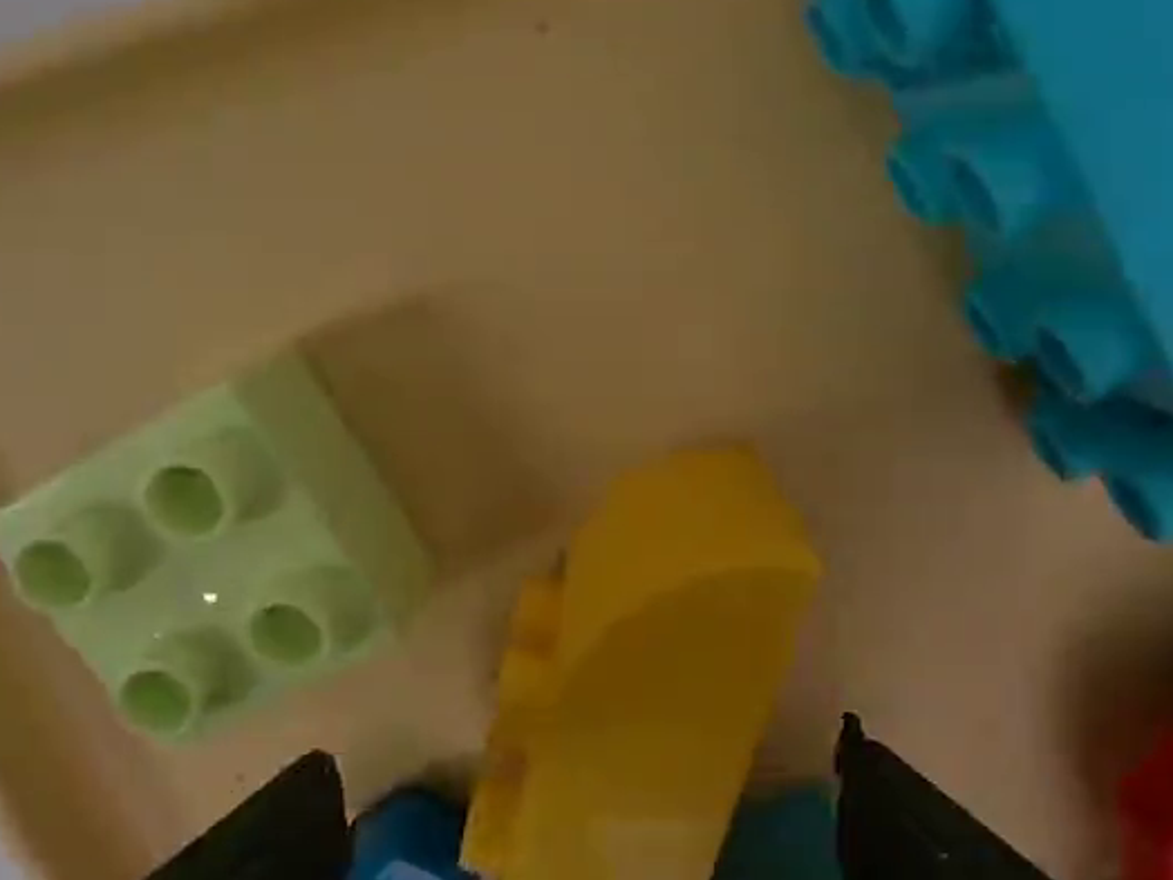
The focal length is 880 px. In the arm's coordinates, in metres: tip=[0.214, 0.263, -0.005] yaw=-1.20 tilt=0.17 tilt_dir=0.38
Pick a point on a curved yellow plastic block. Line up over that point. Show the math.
Curved yellow plastic block: at (672, 695)
Going straight down, the gripper lands at: (594, 793)
Gap right in the picture ≈ 0.007 m
Gap up in the picture ≈ 0.018 m
Picture right, in the arm's axes = (cos(yaw), sin(yaw)) = (cos(-1.20), sin(-1.20)) = (0.362, -0.932)
Picture up, in the arm's axes = (-sin(yaw), cos(yaw)) = (0.932, 0.362)
Move = gap right × picture right + gap up × picture up = 0.007 × (0.362, -0.932) + 0.018 × (0.932, 0.362) = (0.019, 0.000) m
Goal = tip + move = (0.214, 0.263) + (0.019, 0.000) = (0.233, 0.263) m
Length of the move = √(0.019² + 0.000²) = 0.019 m
Already lined up (within 0.02 m)? 0.019 < 0.02, so yes
